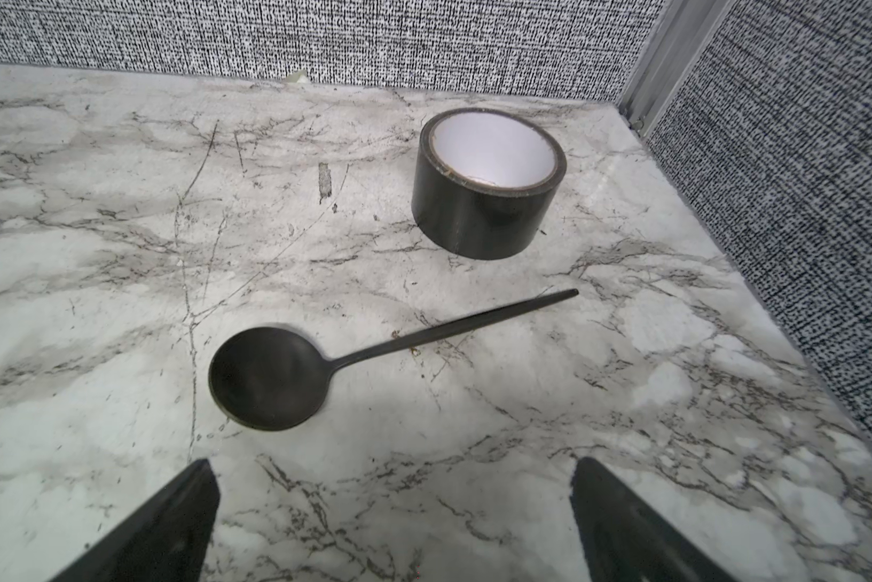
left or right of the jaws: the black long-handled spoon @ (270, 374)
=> Looks like left.
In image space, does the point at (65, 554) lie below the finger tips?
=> Yes.
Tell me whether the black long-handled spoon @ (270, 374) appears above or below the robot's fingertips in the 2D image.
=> In the 2D image, the black long-handled spoon @ (270, 374) is above the robot's fingertips.
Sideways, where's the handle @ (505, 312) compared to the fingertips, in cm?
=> For the handle @ (505, 312): 6.3 cm to the right.
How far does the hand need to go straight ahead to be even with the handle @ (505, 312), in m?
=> Estimated 0.116 m.
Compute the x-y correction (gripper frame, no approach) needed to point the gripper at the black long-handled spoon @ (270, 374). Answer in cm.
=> Aligning the claw with the black long-handled spoon @ (270, 374) in the gripper's own frame takes 5.9 cm to the left and 2.3 cm down.
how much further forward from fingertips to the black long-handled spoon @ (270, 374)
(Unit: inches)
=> About 2.7 in.
